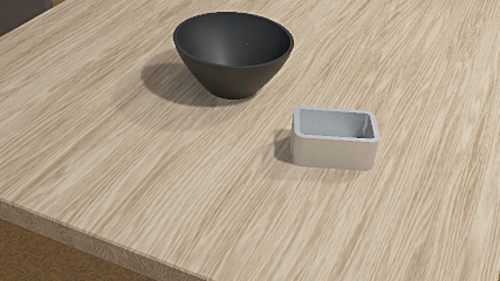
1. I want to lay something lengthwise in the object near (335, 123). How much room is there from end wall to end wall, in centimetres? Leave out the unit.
8.0
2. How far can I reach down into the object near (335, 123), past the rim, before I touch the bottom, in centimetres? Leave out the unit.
3.3
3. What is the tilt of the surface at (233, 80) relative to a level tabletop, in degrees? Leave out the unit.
62
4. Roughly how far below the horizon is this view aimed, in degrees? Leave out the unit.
36
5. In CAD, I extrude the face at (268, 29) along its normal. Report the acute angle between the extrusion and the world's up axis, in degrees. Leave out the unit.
69
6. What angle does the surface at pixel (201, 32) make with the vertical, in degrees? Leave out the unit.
26
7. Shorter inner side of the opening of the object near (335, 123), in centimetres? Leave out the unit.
5.0
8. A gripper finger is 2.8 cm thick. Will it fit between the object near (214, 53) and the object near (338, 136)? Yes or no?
yes
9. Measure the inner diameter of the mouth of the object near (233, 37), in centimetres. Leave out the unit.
13.8
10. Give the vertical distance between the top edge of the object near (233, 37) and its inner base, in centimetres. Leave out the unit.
6.2
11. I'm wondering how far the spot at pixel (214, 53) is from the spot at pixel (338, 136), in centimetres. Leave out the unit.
21.3
